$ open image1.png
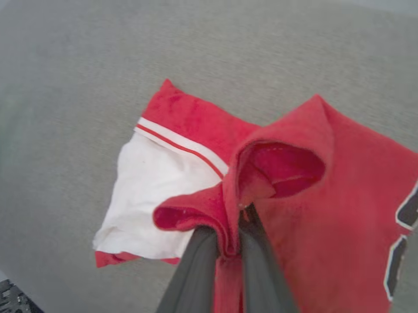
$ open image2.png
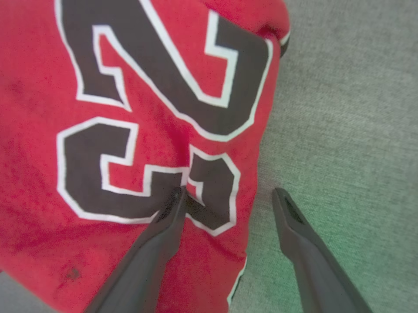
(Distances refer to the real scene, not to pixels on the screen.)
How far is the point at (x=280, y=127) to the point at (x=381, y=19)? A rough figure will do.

Straight line: 0.06 m.

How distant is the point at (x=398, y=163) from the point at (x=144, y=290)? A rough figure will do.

It's about 0.11 m.

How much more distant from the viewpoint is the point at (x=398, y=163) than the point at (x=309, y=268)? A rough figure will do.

The gap is 0.02 m.

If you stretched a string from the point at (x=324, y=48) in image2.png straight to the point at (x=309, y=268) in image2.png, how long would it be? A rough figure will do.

My estimate is 0.09 m.

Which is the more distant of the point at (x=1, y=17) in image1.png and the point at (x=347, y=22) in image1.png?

The point at (x=1, y=17) in image1.png, I'd say.

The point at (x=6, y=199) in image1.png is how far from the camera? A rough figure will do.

Somewhere near 0.28 m.

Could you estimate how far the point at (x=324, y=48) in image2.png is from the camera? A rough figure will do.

Close to 0.10 m.

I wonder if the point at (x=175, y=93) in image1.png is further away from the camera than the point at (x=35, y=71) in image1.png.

No.

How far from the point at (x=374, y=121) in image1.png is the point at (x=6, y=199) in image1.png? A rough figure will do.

Straight line: 0.43 m.

